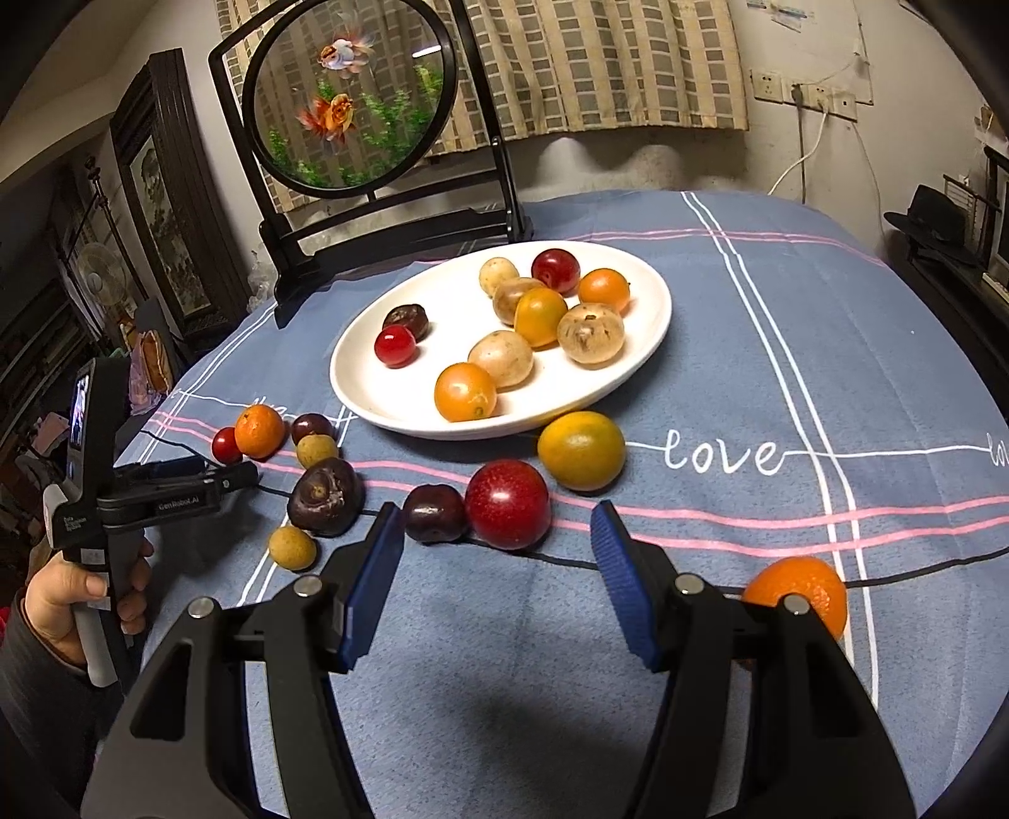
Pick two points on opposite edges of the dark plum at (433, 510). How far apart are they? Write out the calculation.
Physical size ≈ 2.9 cm
Opposite edges: (429, 484), (439, 543)
Size in pixels = √((439 − 429)² + (543 − 484)²) = 60 px
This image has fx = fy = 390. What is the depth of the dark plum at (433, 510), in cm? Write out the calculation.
Distance = focal length × physical size / size in pixels = 390 × 2.9 / 60 = 18.9 cm
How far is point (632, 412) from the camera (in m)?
0.211
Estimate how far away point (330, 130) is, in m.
0.349
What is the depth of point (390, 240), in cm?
45.4
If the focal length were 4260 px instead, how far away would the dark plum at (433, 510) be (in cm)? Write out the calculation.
Distance = focal length × physical size / size in pixels = 4260 × 2.9 / 60 = 205.9 cm
